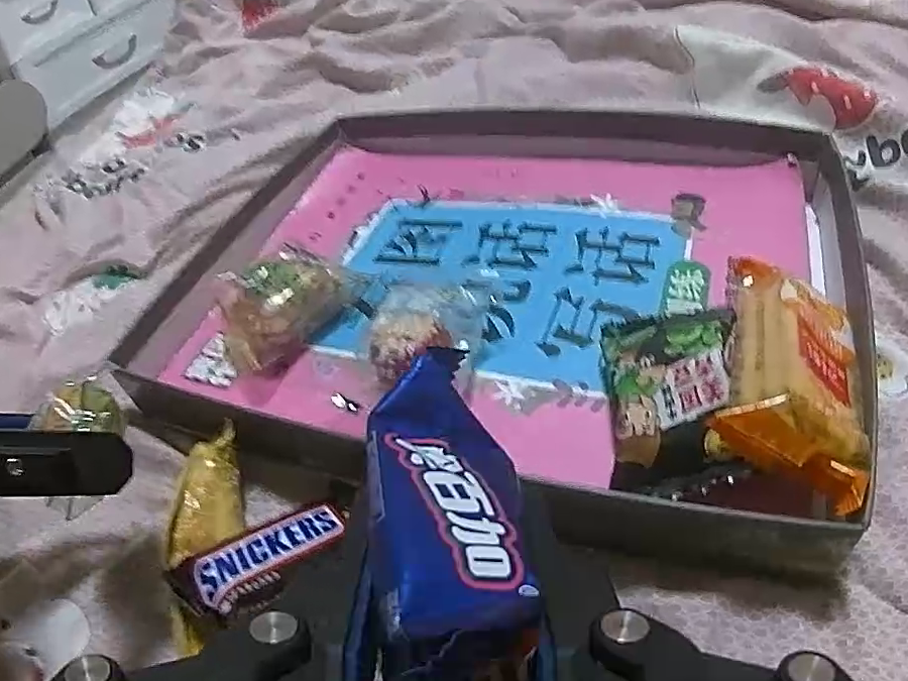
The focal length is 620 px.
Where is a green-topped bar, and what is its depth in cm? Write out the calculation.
Position in the image: (280, 306)
Edges: (221, 335), (347, 283)
Size in pixels = sqrt((347 - 221)**2 + (335 - 283)**2) = 136 px
Real size ~ 6.1 cm
Depth = focal length * real size / size in pixels = 620 * 6.1 / 136 = 27.8 cm
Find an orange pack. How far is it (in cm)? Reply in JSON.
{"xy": [792, 371], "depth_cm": 15.2}
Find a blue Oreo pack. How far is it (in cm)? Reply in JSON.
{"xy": [452, 513], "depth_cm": 9.1}
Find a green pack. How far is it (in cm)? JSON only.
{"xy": [671, 381], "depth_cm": 18.5}
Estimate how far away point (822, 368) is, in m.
0.159
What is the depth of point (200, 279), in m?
0.304
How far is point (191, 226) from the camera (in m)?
0.384
